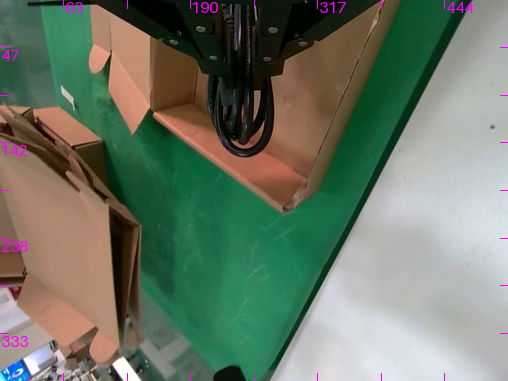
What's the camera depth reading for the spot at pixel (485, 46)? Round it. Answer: 19 cm
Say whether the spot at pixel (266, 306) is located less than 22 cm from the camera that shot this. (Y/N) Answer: N
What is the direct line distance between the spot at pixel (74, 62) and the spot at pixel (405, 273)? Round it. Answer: 55 cm
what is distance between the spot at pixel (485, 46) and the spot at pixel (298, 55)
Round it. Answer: 12 cm
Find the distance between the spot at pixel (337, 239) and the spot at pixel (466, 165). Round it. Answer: 12 cm
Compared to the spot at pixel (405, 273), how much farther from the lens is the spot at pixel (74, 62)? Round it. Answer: 21 cm
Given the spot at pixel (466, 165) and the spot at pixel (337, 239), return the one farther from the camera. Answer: the spot at pixel (337, 239)
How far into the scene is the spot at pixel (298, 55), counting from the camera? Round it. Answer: 25 cm
